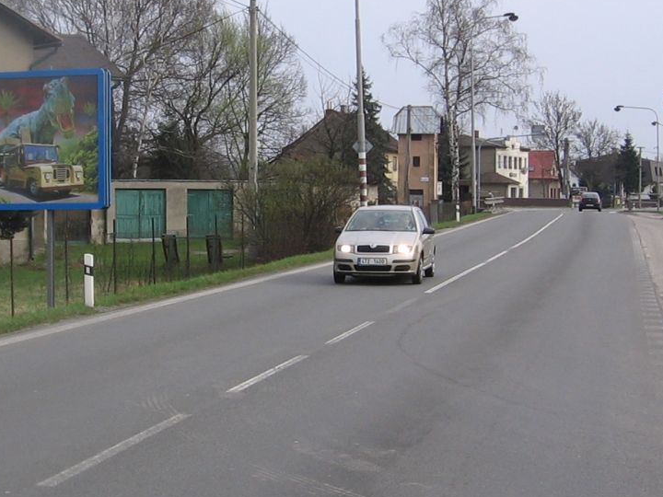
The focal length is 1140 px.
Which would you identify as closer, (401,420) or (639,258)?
(401,420)

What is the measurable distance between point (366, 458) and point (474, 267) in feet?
65.1

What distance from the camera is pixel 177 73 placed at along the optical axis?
51.9 meters

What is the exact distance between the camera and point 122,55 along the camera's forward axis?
1988 inches

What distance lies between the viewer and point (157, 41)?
50035 millimetres

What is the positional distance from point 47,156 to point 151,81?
34324 mm

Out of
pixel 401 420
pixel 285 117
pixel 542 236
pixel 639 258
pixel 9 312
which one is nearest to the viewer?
pixel 401 420

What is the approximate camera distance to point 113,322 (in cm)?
1618

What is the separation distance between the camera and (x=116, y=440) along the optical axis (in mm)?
8161

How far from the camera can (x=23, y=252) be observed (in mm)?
36549

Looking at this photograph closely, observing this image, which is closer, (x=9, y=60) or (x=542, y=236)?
(x=9, y=60)

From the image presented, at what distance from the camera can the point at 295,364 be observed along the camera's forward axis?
12005 mm

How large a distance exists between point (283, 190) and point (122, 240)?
52.1ft

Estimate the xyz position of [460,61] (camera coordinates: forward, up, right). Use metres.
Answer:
(61.14, 10.02, 6.87)

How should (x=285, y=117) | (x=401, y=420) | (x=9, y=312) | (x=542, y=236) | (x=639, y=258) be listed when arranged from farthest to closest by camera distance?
(x=285, y=117) → (x=542, y=236) → (x=639, y=258) → (x=9, y=312) → (x=401, y=420)

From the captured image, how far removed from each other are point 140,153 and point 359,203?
21240 mm

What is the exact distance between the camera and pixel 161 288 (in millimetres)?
20994

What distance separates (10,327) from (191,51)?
38.5 metres

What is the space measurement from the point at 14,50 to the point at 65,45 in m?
9.37

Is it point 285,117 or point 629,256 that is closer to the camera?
point 629,256

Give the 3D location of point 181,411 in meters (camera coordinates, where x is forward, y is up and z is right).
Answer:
(9.29, -1.33, -1.22)

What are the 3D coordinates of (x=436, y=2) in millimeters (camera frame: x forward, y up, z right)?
(60559, 13077, 5508)

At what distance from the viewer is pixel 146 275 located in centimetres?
2840
